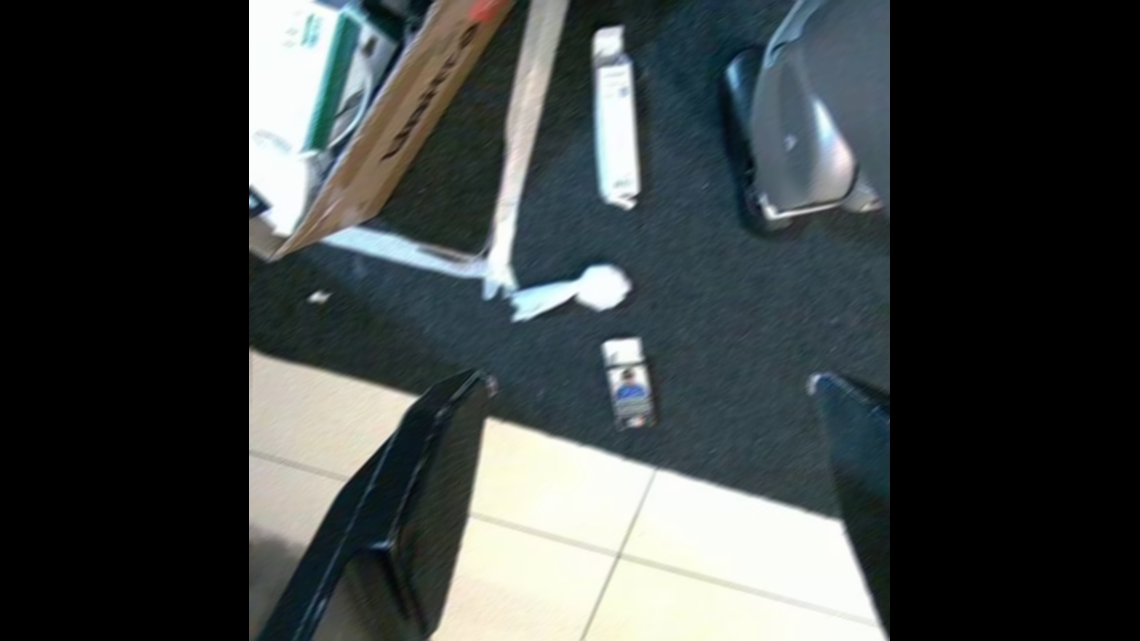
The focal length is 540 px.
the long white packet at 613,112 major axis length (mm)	175
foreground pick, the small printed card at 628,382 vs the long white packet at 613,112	long white packet
